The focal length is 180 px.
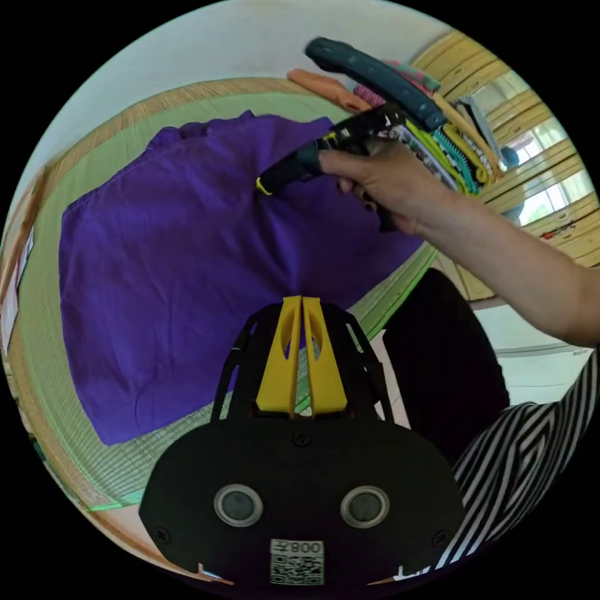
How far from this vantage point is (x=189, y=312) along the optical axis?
16.2cm

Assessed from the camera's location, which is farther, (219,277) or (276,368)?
(219,277)

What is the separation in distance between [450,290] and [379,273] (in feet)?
0.705

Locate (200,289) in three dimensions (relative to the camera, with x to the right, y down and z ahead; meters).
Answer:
(-0.109, -0.018, 0.169)

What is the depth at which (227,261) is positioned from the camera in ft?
0.599

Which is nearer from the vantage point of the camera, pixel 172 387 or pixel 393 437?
pixel 393 437

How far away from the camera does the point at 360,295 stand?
0.763 feet

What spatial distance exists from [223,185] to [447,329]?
0.455 meters

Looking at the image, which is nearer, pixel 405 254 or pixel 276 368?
pixel 276 368

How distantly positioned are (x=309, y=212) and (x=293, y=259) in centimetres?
8.5

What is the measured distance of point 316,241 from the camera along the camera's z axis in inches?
8.74

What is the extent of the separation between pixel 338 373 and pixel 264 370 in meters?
0.033

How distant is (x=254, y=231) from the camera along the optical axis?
19.7 cm

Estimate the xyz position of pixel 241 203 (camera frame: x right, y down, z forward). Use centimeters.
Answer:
(-7.9, -13.4, 19.9)

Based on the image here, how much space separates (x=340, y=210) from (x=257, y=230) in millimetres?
146

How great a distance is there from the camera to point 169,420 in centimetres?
13.4

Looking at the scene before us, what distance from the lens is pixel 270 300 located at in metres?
0.190

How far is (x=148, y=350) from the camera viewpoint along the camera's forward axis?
140 millimetres

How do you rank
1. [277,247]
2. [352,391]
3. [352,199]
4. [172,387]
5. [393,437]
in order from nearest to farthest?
[393,437]
[352,391]
[172,387]
[277,247]
[352,199]

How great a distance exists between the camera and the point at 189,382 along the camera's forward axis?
0.490 feet

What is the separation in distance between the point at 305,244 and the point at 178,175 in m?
0.227

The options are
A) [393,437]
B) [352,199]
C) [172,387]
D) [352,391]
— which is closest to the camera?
[393,437]

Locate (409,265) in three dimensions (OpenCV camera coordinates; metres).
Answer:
(0.211, -0.078, 0.299)
